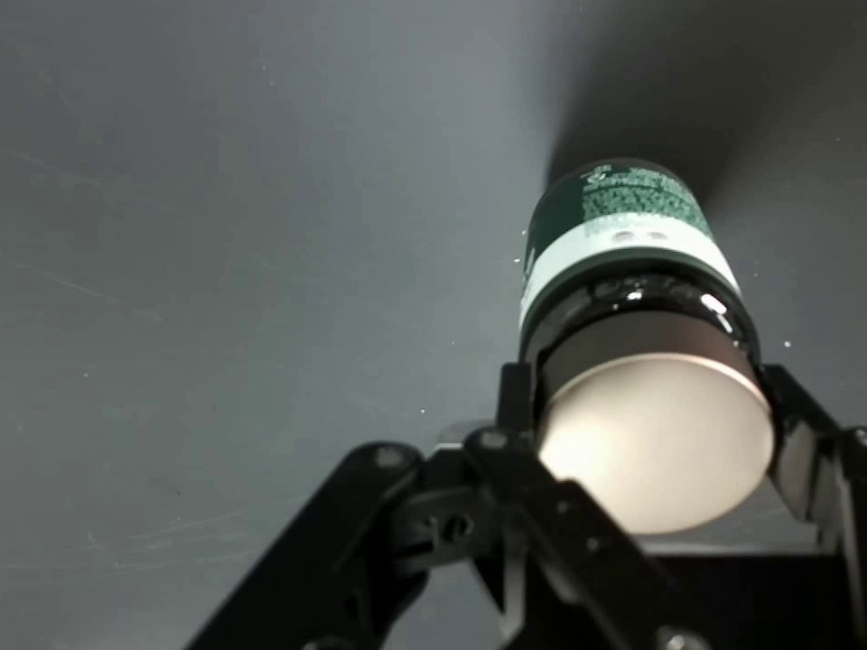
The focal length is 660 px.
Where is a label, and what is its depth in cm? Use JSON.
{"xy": [616, 208], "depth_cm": 19.5}
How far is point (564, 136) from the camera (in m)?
0.25
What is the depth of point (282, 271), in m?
0.30
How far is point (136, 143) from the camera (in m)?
0.28
